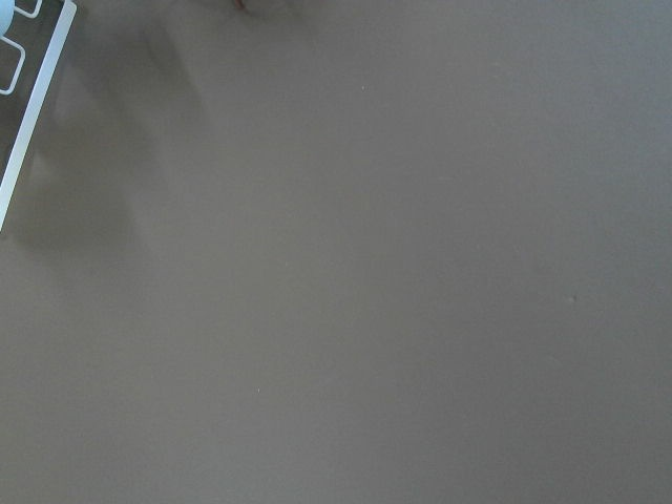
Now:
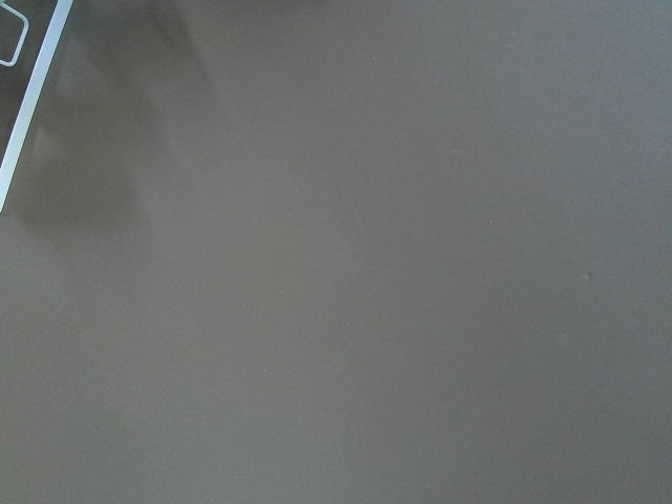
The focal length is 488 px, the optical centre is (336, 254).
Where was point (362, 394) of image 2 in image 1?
[352, 414]
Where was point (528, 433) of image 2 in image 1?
[514, 453]
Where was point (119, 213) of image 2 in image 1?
[114, 237]
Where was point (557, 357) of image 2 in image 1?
[541, 379]
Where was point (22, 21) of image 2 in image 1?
[19, 51]
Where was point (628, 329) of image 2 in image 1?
[611, 351]
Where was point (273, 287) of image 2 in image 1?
[265, 309]
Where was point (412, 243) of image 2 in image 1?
[400, 266]
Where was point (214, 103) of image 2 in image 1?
[207, 129]
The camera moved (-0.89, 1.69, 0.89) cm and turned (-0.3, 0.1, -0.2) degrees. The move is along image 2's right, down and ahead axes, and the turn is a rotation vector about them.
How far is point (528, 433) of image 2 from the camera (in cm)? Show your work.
Same point in image 1: (514, 453)
Lens distortion: small
With the camera's turn undone = (514, 453) rotated by (0.3, -0.1, 0.2) degrees = (512, 451)
Shift in y = 451 - 433 = 18 px
Pixels from centre = 451 - 254 = 197 px
Depth = (focal length * move down - pixels from centre * move ahead) / shift = (488 * 1.69 - 197 * 0.89) / 18 = (824.72 - 175.33) / 18 = 649.39 / 18 = 36.1 cm
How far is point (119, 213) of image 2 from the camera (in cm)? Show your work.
Same point in image 1: (114, 237)
Lens distortion: small
With the camera's turn undone = (114, 237) rotated by (0.3, -0.1, 0.2) degrees = (113, 234)
Shift in y = 234 - 213 = 21 px
Pixels from centre = 234 - 254 = -20 px
Depth = (focal length * move down - pixels from centre * move ahead) / shift = (488 * 1.69 - (-20) * 0.89) / 21 = (824.72 - (-17.8)) / 21 = 842.52 / 21 = 40.1 cm
